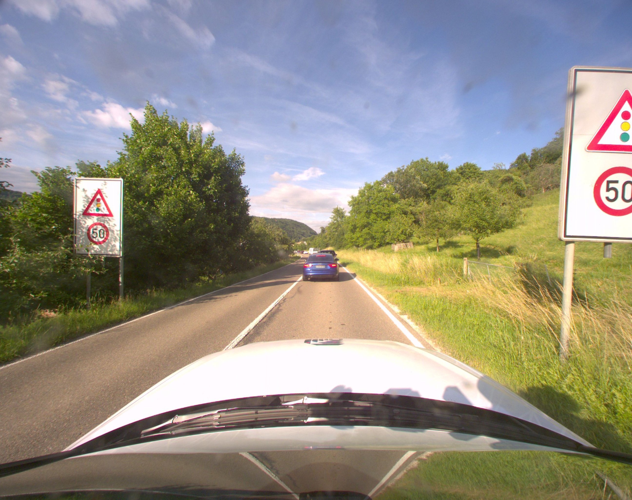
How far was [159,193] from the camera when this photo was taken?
1077 centimetres

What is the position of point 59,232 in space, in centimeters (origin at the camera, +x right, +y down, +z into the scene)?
(-819, -51, 743)

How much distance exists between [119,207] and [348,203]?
37.2 metres

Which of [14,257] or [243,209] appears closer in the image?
[14,257]

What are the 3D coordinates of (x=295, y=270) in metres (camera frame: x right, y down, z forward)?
(-1.92, 1.68, 18.34)

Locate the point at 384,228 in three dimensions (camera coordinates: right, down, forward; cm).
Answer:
(1003, -306, 3688)

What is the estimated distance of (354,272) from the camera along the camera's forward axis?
15.7 metres

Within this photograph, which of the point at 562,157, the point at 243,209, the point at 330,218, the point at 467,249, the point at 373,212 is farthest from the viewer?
the point at 330,218

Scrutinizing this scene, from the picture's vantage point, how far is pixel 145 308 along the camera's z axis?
6084mm

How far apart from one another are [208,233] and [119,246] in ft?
16.7

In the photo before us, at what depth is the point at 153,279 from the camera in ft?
31.8

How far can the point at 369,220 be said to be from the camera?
37585mm

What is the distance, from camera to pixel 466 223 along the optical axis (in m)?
13.4

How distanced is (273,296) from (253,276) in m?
6.98

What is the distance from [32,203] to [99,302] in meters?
4.01

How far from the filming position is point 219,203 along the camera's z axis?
14536 millimetres

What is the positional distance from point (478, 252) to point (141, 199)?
2286 cm

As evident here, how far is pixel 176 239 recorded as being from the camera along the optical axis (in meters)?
9.04

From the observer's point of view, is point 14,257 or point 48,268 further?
point 48,268

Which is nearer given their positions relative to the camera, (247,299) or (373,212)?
(247,299)

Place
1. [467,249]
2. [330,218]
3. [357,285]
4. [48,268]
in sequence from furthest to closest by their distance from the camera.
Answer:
[330,218] > [467,249] > [357,285] > [48,268]

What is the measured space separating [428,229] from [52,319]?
77.2 ft

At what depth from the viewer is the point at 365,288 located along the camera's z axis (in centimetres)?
911
